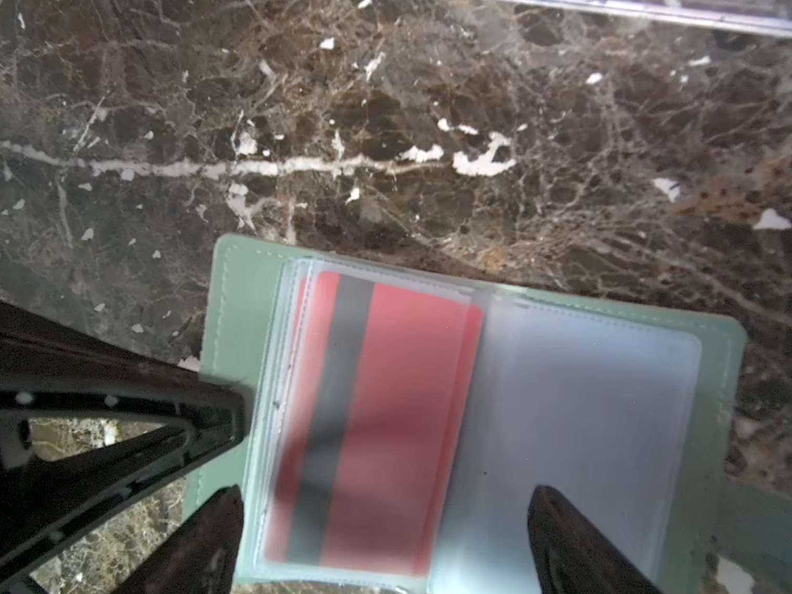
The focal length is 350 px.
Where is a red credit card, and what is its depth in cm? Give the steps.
Pixel: (388, 341)
Endpoints: (288, 413), (454, 448)
Apparent size = √((454 - 288)² + (448 - 413)²) = 170 px
Actual size ≈ 5.6 cm
Distance = focal length · actual size / apparent size = 350 · 5.6 / 170 = 11.5 cm
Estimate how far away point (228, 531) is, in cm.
8.5
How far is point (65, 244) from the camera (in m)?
0.179
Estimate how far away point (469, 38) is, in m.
0.127
